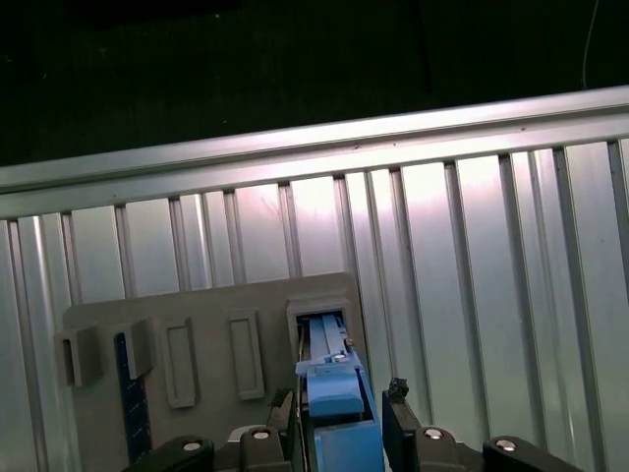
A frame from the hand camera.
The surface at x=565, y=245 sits 10.9 in from the camera.
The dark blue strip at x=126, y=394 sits 9.7 in from the camera.
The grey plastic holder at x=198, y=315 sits 10.5 in from the camera.
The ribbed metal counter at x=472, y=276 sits 10.8 in from the camera.
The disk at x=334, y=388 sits 5.0 in from the camera.
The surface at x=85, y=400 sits 10.6 in from the camera.
